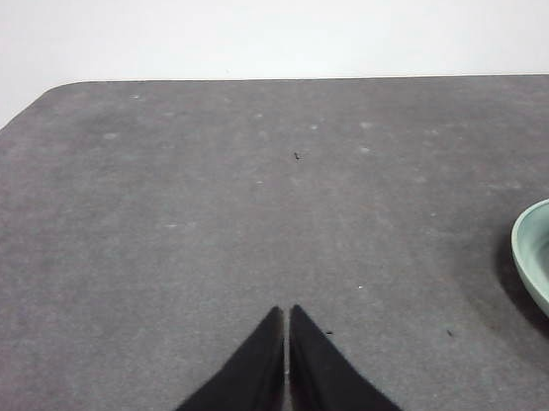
Operator: For this image, is the spot at (285, 67) less than 42 in away from the camera? True or false?
Robot: true
Operator: How do the spot at (378, 163) and the spot at (288, 62) compare, which is closer to the camera?
Robot: spot at (378, 163)
Operator: Tell me how far into the scene the spot at (51, 123) sits, measured from the camera. In inches, please.
Robot: 21.8
Operator: From this vantage point, how far off is the spot at (411, 135), in inches?
Robot: 20.6
Operator: Which one's nearer, the spot at (529, 286) or the spot at (179, 3)?
Robot: spot at (529, 286)
Operator: Kindly provide the distance between the spot at (378, 163) and the spot at (179, 3). In inches, please.
Robot: 15.2
Operator: Estimate how far the spot at (411, 135) lies from the spot at (529, 286) in the physical scene. In inches, please.
Robot: 11.0
